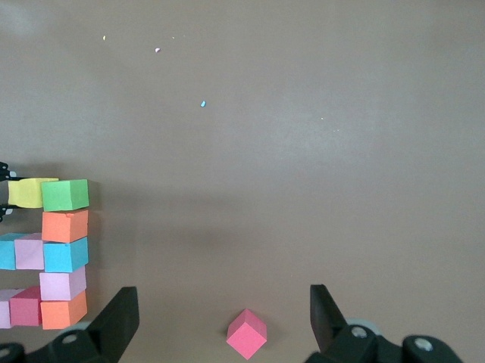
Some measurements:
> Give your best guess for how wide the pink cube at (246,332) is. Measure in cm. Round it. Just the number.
8
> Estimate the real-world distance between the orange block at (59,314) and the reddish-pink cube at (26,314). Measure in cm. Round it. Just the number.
7
